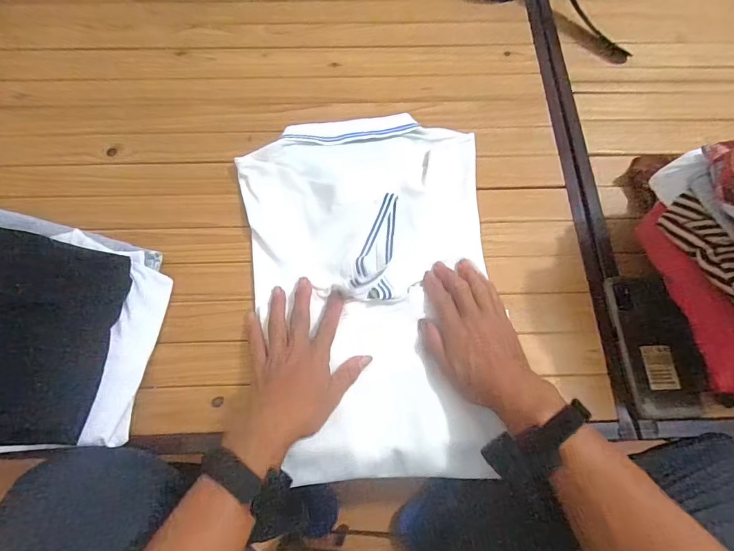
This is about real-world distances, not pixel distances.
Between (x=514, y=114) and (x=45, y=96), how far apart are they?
2.239 feet

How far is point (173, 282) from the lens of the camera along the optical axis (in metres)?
0.498

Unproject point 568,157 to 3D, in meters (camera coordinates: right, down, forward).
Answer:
(0.279, -0.163, 0.572)

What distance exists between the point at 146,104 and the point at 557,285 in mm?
628

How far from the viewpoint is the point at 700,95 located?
2.007ft

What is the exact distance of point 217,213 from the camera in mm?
542

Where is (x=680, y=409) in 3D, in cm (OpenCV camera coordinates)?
(34.3, 14.7, 45.1)

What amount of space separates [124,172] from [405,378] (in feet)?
1.542

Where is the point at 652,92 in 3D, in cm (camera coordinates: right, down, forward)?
(43.0, -27.6, 62.1)

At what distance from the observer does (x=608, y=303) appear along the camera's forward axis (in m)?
0.494

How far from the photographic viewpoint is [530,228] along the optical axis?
0.543 m

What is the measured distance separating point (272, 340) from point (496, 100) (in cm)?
47.5

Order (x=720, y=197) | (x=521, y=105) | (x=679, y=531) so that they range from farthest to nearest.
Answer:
(x=521, y=105) → (x=720, y=197) → (x=679, y=531)

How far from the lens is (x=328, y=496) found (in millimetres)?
732

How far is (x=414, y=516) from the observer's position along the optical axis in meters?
0.694

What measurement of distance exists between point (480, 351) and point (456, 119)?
36.0 cm

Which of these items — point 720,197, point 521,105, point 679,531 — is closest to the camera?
point 679,531

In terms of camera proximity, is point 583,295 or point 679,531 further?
point 583,295

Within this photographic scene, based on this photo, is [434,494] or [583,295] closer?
[583,295]

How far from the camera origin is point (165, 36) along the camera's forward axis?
0.651 metres

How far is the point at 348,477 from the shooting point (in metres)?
0.437

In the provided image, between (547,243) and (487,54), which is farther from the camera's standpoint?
(487,54)

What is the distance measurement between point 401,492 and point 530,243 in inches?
18.83
